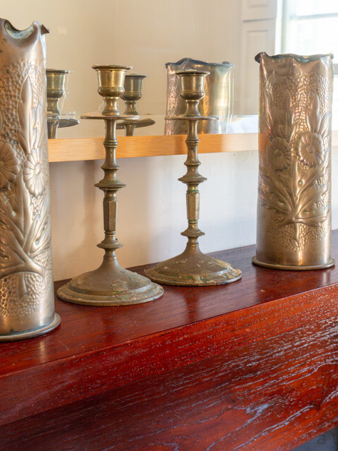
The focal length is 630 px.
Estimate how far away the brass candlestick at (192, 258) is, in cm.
88.1
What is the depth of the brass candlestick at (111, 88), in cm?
78.4
